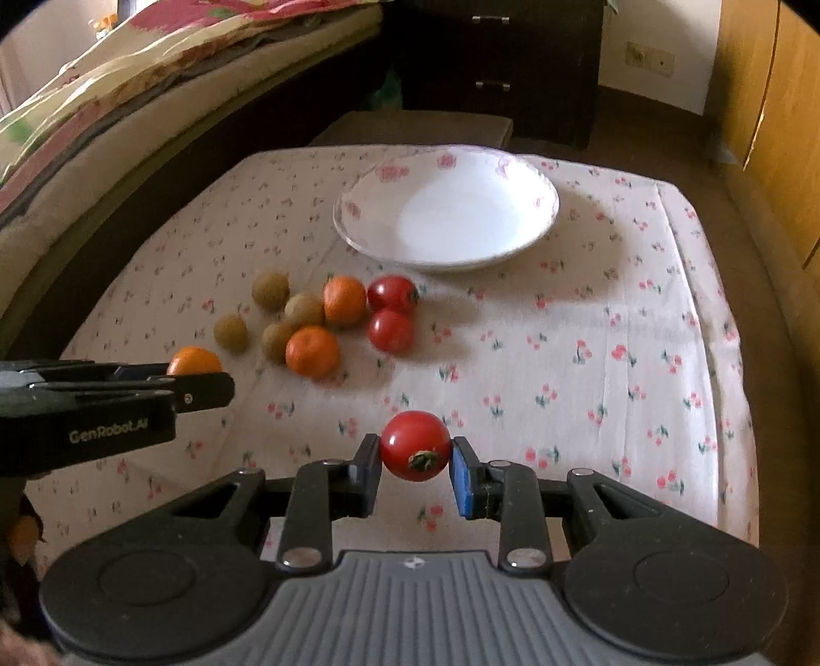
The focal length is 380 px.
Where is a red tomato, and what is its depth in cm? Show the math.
Location: (416, 444)
Edge pixels: (415, 410), (415, 482)
Size in pixels = 482 - 410 = 72 px
True size: about 2.7 cm
Depth = focal length * true size / size in pixels = 380 * 2.7 / 72 = 14.2 cm
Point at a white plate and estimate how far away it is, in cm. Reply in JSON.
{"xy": [446, 210], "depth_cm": 32.5}
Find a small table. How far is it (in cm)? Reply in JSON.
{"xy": [615, 318], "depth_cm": 24.2}
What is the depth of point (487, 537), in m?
0.18
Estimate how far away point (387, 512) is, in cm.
19.3
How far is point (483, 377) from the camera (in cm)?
23.3
